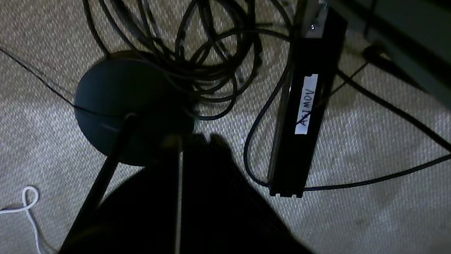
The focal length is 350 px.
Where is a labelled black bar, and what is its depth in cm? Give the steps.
Location: (304, 105)
Opposite edges: (283, 96), (324, 107)
Size in the image = √((324 − 283)² + (107 − 96)²) = 42 px
True size ≈ 7.6 cm
Distance = focal length × true size / size in the image = 350 × 7.6 / 42 = 63.3 cm
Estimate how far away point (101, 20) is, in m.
0.597
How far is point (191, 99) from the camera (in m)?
0.658
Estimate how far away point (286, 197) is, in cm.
74.2
